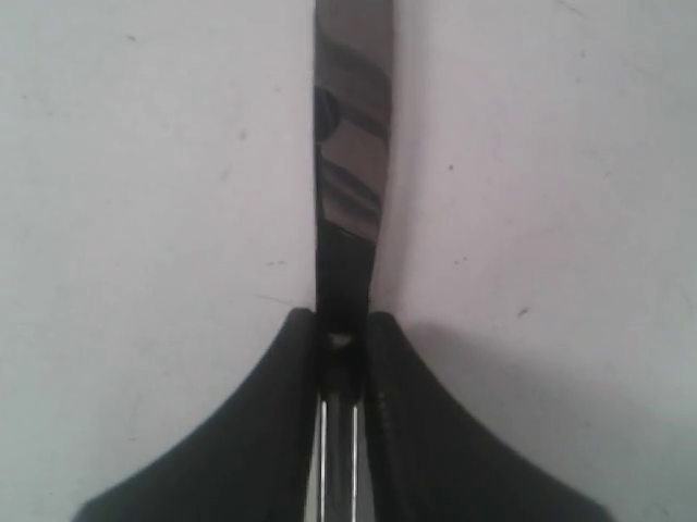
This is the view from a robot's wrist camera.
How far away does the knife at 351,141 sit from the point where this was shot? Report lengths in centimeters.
Approximately 11.2 centimeters.
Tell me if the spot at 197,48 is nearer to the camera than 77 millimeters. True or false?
False.
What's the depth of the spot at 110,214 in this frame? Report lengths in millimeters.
Approximately 118 millimeters.
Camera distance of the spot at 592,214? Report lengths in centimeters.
Approximately 12.6 centimeters.
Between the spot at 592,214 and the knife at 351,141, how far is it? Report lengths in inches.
Approximately 2.4 inches.
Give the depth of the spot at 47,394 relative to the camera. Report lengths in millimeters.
Approximately 122 millimeters.
